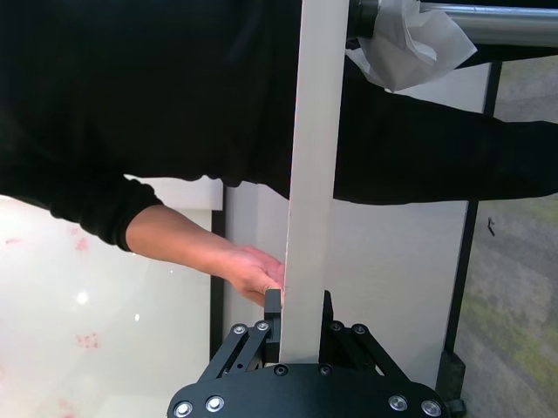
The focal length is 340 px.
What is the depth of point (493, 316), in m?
1.222
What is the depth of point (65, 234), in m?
1.324
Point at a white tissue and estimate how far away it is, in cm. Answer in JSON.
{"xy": [415, 47], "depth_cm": 24.8}
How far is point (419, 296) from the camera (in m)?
1.438
